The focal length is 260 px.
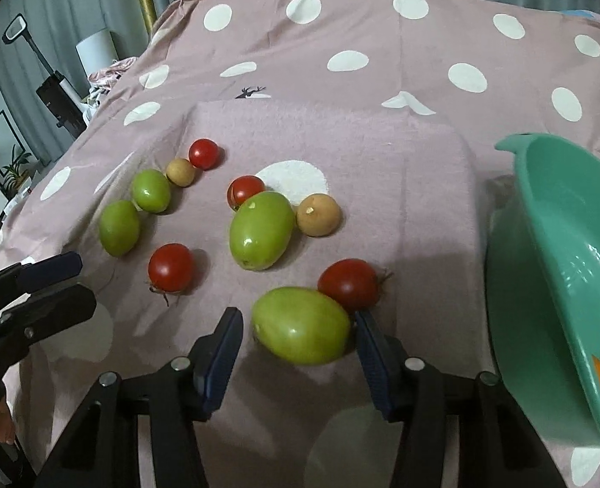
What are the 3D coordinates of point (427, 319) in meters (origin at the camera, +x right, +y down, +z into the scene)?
(0.058, 0.034, 0.105)

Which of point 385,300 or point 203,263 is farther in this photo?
point 203,263

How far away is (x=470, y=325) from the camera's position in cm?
9.0

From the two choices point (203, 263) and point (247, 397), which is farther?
point (203, 263)

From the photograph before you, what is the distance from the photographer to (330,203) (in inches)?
6.04

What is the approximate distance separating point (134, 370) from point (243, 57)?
1.752 feet

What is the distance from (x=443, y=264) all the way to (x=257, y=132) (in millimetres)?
195

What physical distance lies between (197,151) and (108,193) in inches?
3.59

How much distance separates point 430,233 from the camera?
131 millimetres

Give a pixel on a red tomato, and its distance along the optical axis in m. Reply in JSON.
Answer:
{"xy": [348, 284], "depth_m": 0.119}

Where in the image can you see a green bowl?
(554,235)

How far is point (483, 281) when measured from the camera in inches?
4.07

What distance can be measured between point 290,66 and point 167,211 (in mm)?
340

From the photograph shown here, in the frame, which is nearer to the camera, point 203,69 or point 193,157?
point 193,157

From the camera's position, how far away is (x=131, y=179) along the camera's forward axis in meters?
0.197

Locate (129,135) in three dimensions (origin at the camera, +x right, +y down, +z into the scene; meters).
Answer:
(-0.239, -0.153, 0.286)

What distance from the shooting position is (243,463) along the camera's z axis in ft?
0.285

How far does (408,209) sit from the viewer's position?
0.492ft

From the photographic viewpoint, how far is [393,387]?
6.7cm

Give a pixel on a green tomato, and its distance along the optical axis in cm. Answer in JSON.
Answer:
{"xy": [301, 330], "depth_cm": 9.9}

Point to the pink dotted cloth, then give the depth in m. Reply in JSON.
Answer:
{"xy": [384, 141], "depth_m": 0.195}
